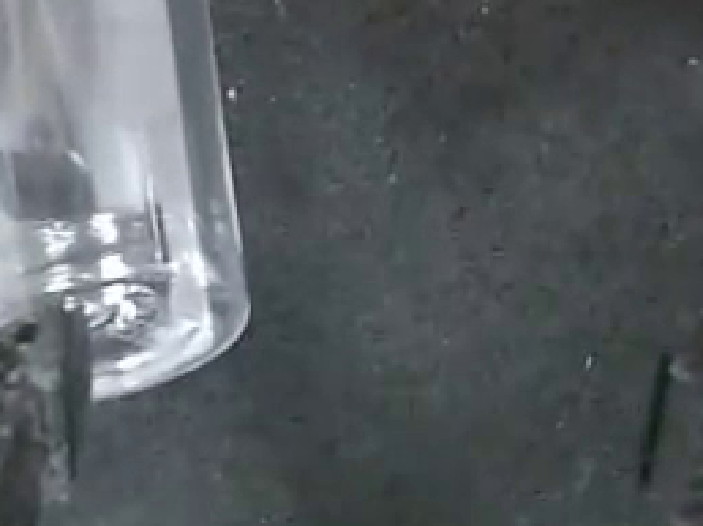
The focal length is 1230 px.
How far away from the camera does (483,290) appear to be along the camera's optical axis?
0.19 metres

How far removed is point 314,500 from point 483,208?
2.07 inches

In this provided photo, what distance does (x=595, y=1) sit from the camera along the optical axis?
7.32 inches

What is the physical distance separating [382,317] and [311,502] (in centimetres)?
3.2

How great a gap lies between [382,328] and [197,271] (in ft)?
0.18

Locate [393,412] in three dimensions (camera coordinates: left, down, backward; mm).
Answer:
(-6, 23, -196)

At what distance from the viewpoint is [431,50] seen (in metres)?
0.18

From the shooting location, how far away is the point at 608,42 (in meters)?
0.19

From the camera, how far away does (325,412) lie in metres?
0.19

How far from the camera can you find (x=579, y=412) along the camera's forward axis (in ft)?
0.67

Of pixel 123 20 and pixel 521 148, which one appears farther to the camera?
pixel 521 148

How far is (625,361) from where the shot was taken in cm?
20.4

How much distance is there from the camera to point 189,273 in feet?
0.47

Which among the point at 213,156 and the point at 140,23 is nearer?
the point at 140,23

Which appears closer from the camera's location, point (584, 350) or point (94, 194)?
point (94, 194)

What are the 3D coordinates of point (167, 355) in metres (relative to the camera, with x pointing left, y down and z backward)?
(0.021, 0.011, -0.141)

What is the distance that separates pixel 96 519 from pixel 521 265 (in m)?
0.08

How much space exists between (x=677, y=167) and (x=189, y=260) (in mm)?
88

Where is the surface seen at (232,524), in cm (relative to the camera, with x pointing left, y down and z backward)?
(1.9, 4.1, -19.5)

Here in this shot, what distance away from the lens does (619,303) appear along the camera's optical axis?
20.1 cm
